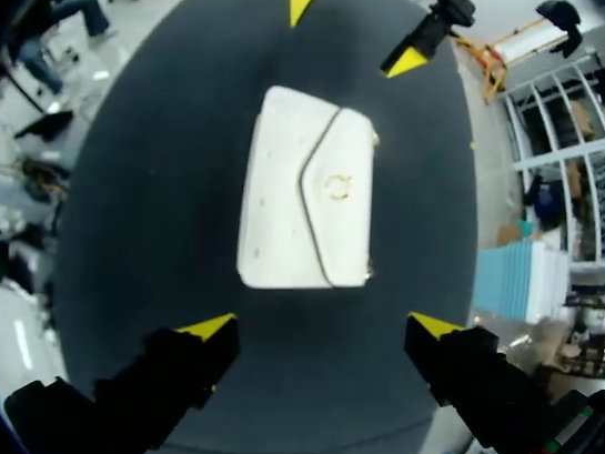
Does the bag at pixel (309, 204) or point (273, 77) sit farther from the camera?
point (273, 77)
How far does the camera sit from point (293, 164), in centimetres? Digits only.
21.9
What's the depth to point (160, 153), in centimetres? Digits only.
23.4
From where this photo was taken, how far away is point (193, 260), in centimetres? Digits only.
23.9
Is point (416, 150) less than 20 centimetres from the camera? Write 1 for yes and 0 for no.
0
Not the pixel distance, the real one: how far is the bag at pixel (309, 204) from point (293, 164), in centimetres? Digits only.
4.1
